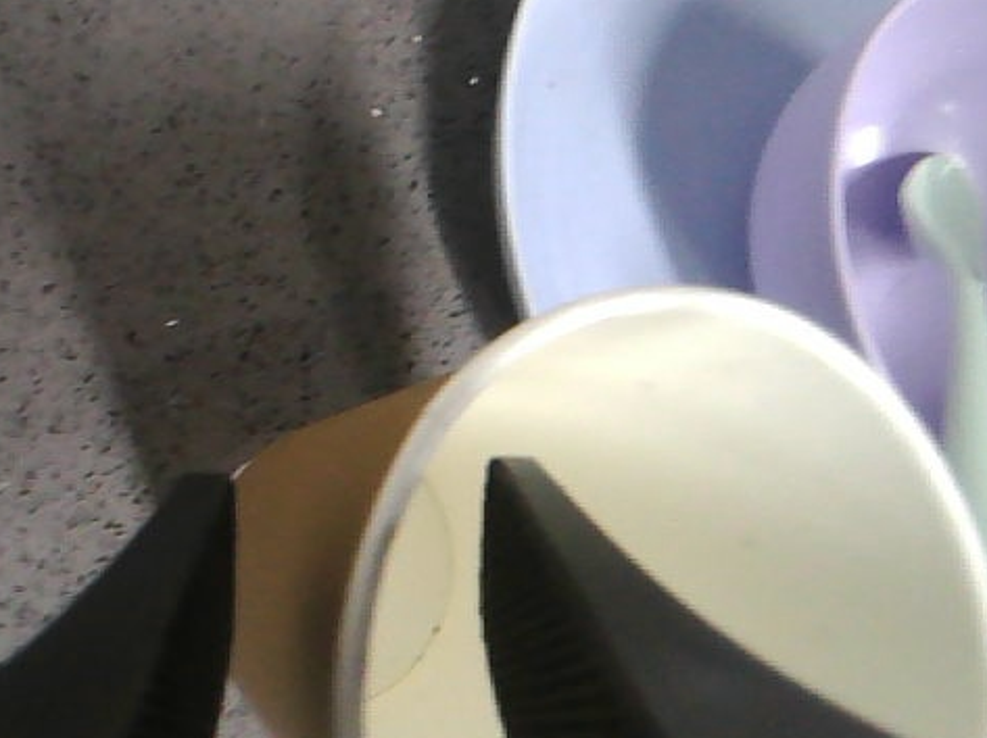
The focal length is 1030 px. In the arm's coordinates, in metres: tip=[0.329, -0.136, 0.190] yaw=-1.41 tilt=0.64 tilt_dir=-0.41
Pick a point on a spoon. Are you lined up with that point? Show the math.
Spoon: at (942, 199)
Going straight down, the gripper lands at: (345, 520)
Offset right in the picture ~ 0.213 m
Offset up in the picture ~ 0.076 m
Picture right, in the arm's axes = (cos(yaw), sin(yaw)) = (cos(-1.41), sin(-1.41)) = (0.160, -0.987)
Picture up, in the arm's axes = (-sin(yaw), cos(yaw)) = (0.987, 0.160)
Move = offset right * picture right + offset up * picture up = 0.213 * (0.160, -0.987) + 0.076 * (0.987, 0.160) = (0.109, -0.198) m
New position = tip + move = (0.329, -0.136) + (0.109, -0.198) = (0.438, -0.334) m
Distance to move = sqrt(0.109**2 + (-0.198)**2) = 0.226 m
Lined up (within 0.02 m)? 0.226 >= 0.02, so no
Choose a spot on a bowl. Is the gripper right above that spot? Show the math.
Bowl: at (946, 78)
Going straight down, the gripper lands at: (345, 520)
Offset right in the picture ~ 0.210 m
Offset up in the picture ~ 0.109 m
Picture right, in the arm's axes = (cos(yaw), sin(yaw)) = (cos(-1.41), sin(-1.41)) = (0.160, -0.987)
Picture up, in the arm's axes = (-sin(yaw), cos(yaw)) = (0.987, 0.160)
Move = offset right * picture right + offset up * picture up = 0.210 * (0.160, -0.987) + 0.109 * (0.987, 0.160) = (0.141, -0.190) m
New position = tip + move = (0.329, -0.136) + (0.141, -0.190) = (0.470, -0.326) m
Distance to move = sqrt(0.141**2 + (-0.190)**2) = 0.237 m
Lined up (within 0.02 m)? 0.237 >= 0.02, so no
